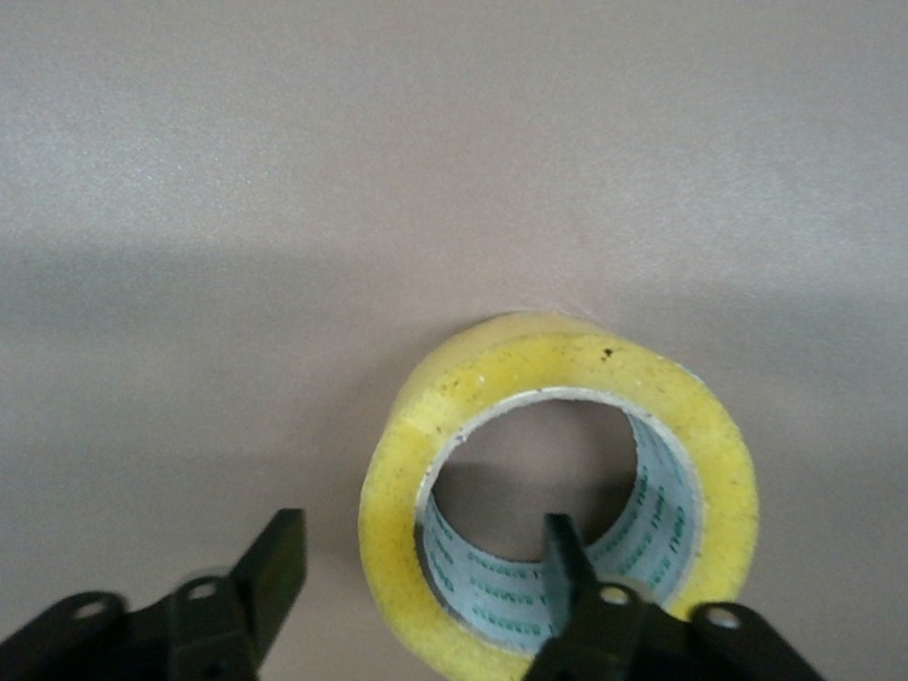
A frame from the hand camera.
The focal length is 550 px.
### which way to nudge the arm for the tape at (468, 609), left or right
Right, judging by the image.

